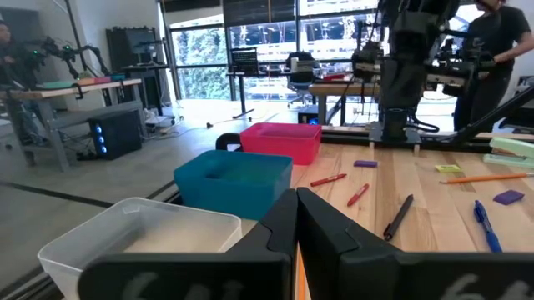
### Relative to the gripper's current aim, how far over and up or down is the blue pen at 481,215?
A: 30 cm right / 17 cm down B: 30 cm right / 17 cm up C: 30 cm left / 17 cm down D: 30 cm left / 17 cm up
A: 30 cm right / 17 cm down

### Does the end effector need a leftward or rightward shift to align with the blue bin at 230,182?
A: left B: right
A: left

### Moving forward 11 cm along where it's aimed, does the hand stay short of the blue pen at 481,215?
A: No B: Yes
B: Yes

### How far forward is the blue bin at 230,182, measured from the fingertips along where the gripper points?
A: 19 cm B: 27 cm
B: 27 cm

